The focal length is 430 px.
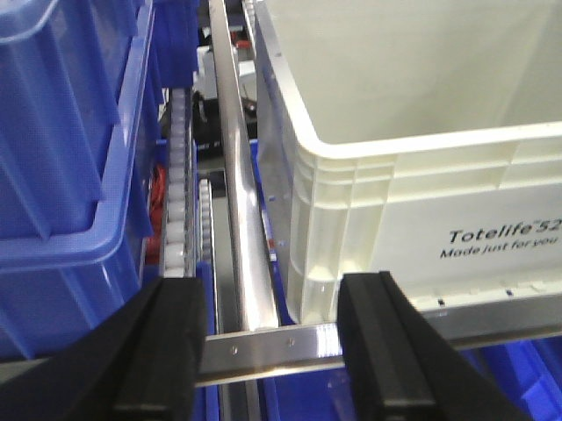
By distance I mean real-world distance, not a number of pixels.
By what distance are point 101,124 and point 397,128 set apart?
0.403 metres

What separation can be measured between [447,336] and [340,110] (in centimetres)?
29.6

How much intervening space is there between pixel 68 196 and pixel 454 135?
25.6 centimetres

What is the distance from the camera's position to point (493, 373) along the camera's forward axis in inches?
34.09

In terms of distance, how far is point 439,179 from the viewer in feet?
1.022

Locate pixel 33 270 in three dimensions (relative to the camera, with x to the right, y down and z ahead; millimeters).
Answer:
(-158, 53, 292)

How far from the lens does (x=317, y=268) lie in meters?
0.365

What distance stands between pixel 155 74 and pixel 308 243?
0.430 meters

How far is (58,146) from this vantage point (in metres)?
0.259

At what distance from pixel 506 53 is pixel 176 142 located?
46.7cm

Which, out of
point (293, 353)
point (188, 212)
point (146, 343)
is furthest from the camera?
point (188, 212)

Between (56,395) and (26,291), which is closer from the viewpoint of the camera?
(56,395)

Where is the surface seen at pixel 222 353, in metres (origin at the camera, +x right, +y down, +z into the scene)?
(-0.045, 0.151, 0.406)

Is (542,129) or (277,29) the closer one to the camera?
(542,129)

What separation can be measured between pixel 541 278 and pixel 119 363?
482 millimetres

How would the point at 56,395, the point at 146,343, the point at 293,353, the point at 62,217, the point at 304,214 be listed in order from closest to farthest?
the point at 56,395, the point at 146,343, the point at 62,217, the point at 304,214, the point at 293,353

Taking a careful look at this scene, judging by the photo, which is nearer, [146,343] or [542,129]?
[146,343]

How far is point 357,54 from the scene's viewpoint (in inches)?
20.53

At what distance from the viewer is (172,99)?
2.396ft

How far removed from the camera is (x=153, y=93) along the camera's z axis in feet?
1.928

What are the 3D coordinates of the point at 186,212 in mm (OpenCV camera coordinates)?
(-109, 28, 563)

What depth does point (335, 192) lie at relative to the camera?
30.5 cm

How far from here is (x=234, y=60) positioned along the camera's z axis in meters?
0.813
